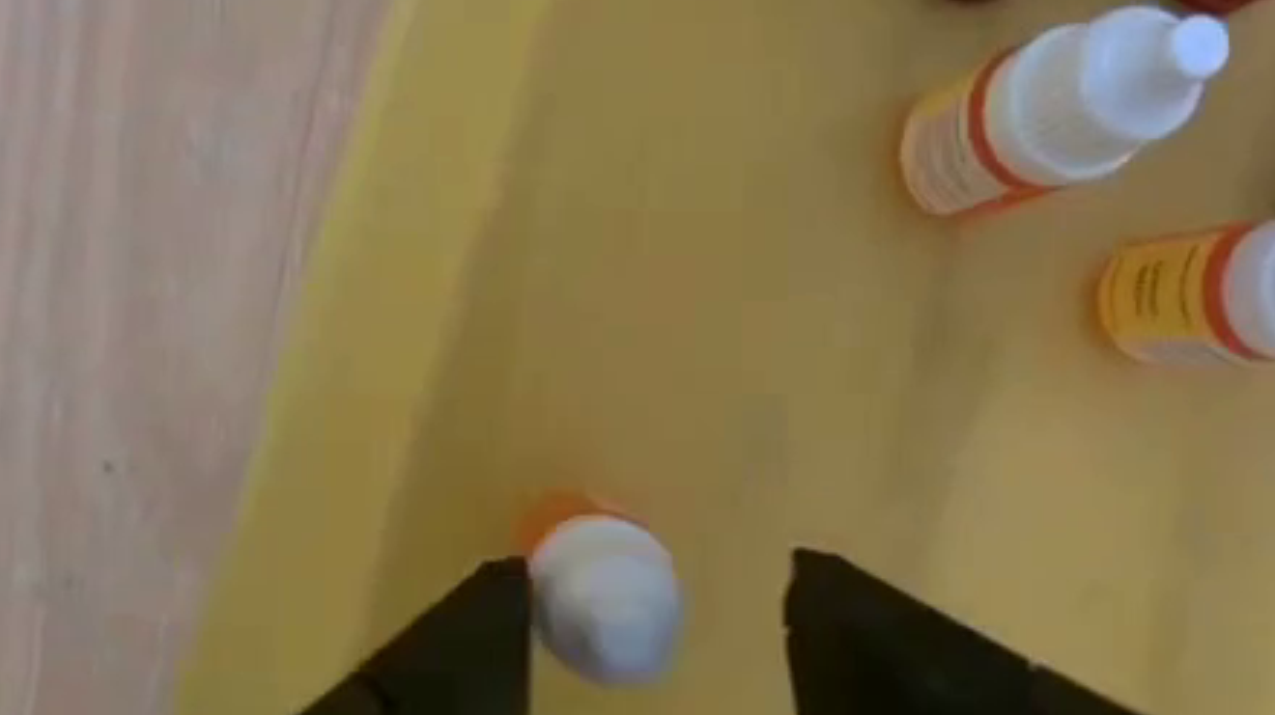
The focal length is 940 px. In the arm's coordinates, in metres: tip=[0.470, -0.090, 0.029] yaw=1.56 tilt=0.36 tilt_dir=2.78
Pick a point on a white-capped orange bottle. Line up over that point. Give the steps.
White-capped orange bottle: at (601, 594)
Going straight down, the gripper lands at: (650, 578)
Offset right in the image ≈ -0.007 m
Offset up in the image ≈ 0.000 m
Image right, in the arm's axes = (cos(yaw), sin(yaw)) = (cos(1.56), sin(1.56)) = (0.011, 1.000)
Image up, in the arm's axes = (-sin(yaw), cos(yaw)) = (-1.000, 0.011)
Move = offset right · image right + offset up · image up = -0.007 · (0.011, 1.000) + 0.000 · (-1.000, 0.011) = (0.000, -0.007) m
Goal = tip + move = (0.470, -0.090) + (0.000, -0.007) = (0.470, -0.097) m
Length of the move = √(0.000² + (-0.007)²) = 0.007 m
Already lined up (within 0.02 m)? 0.007 < 0.02, so yes
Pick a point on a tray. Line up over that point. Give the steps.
Tray: at (847, 261)
Going straight down, the gripper lands at: (650, 578)
Offset right in the image ≈ 0.036 m
Offset up in the image ≈ 0.042 m
Image right, in the arm's axes = (cos(yaw), sin(yaw)) = (cos(1.56), sin(1.56)) = (0.011, 1.000)
Image up, in the arm's axes = (-sin(yaw), cos(yaw)) = (-1.000, 0.011)
Move = offset right · image right + offset up · image up = 0.036 · (0.011, 1.000) + 0.042 · (-1.000, 0.011) = (-0.042, 0.036) m
Goal = tip + move = (0.470, -0.090) + (-0.042, 0.036) = (0.428, -0.054) m
Length of the move = √((-0.042)² + 0.036²) = 0.055 m
Already lined up (within 0.02 m)? 0.055 ≥ 0.02, so no
